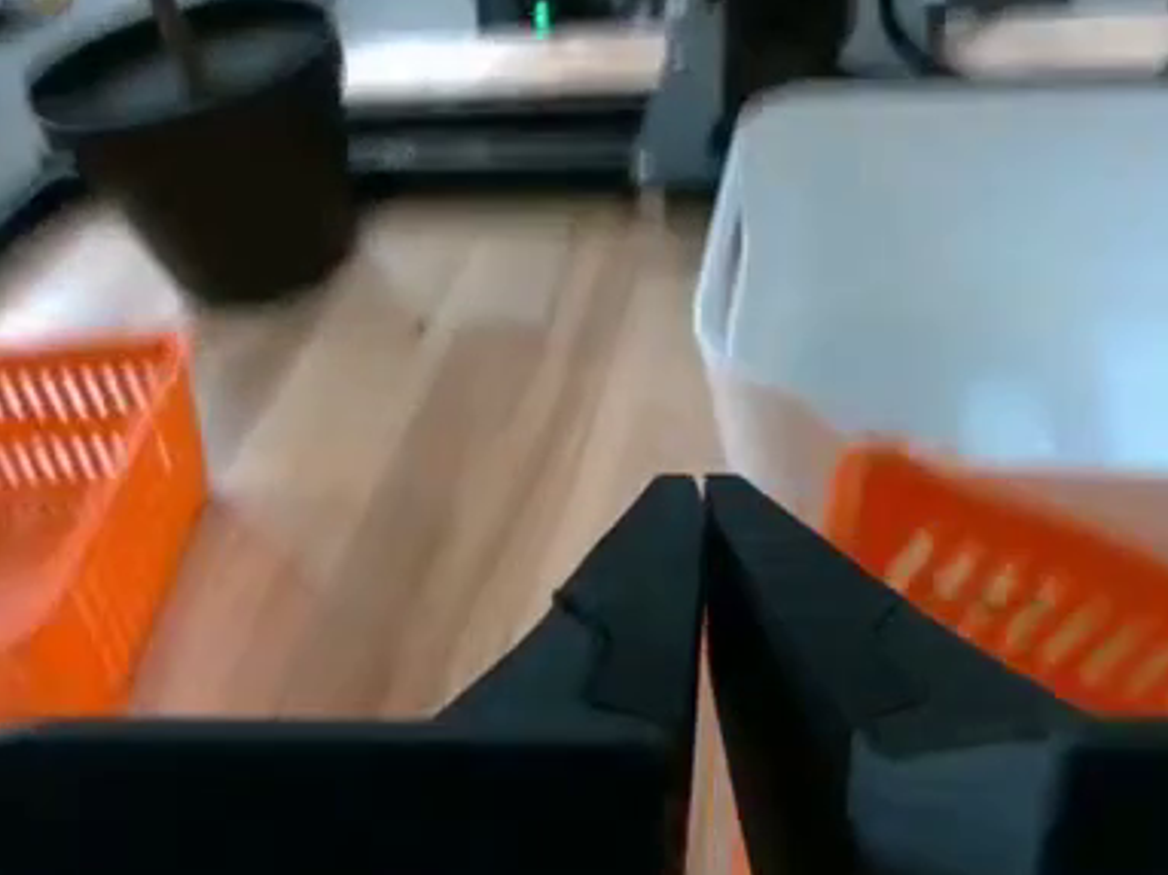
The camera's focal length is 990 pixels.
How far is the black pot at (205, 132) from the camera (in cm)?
37.1
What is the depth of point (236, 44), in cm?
40.0
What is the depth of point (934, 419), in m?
0.31
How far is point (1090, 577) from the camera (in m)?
0.19
